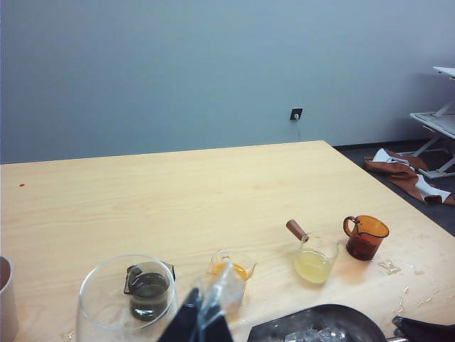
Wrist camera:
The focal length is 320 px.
A gripper closing on the amber cup at (x=366, y=237) needs an opening of about seven centimetres.
The depth of the amber cup at (x=366, y=237) is fifty-six centimetres.
